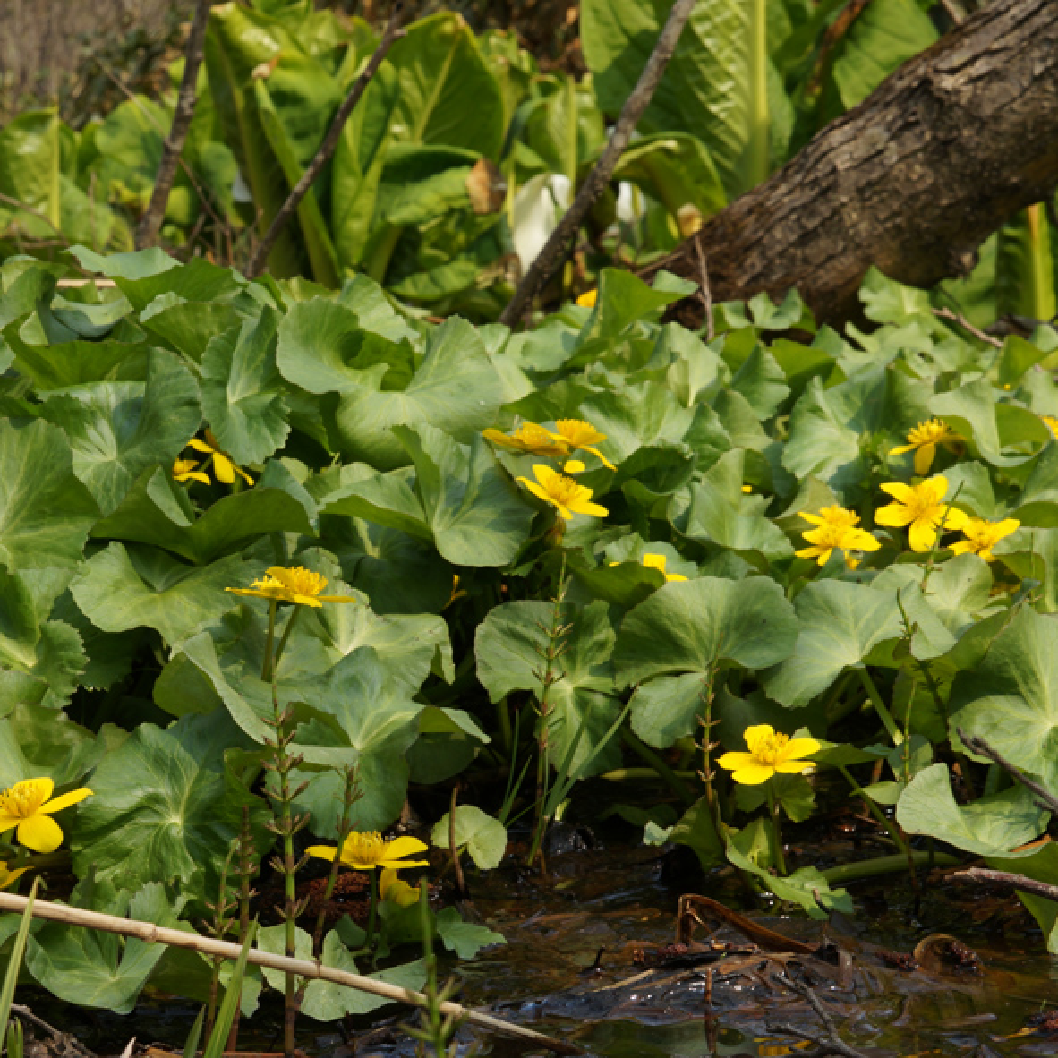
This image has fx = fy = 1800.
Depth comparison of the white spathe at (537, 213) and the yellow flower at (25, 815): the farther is the white spathe.
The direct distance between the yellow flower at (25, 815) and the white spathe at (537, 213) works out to 32 in.
